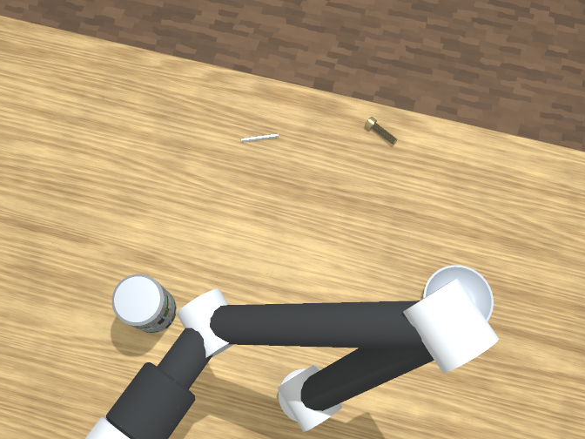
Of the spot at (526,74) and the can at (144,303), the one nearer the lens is the can at (144,303).
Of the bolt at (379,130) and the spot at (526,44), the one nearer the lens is the bolt at (379,130).
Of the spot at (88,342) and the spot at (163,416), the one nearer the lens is the spot at (163,416).
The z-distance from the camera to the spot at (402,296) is 37 inches.
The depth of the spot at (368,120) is 39 inches.
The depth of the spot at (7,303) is 36 inches.
